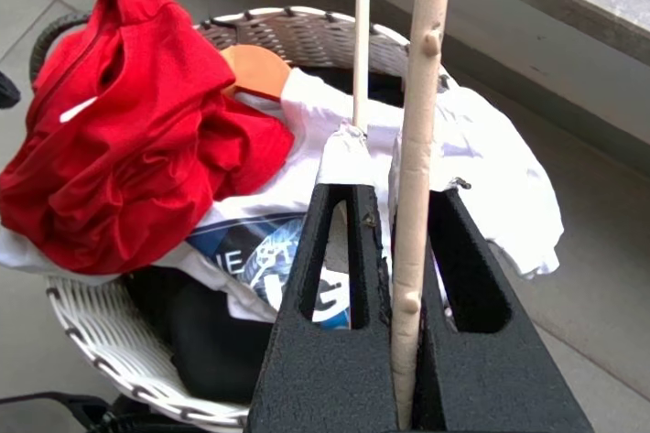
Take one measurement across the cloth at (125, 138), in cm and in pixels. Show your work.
True size ~ 20.7 cm
Endpoints: (17, 232), (220, 56)
Size in pixels = sqrt((220 - 17)**2 + (232 - 56)**2) = 269 px
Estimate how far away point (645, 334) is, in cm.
69.6
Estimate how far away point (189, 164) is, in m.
0.442
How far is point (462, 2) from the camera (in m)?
0.675
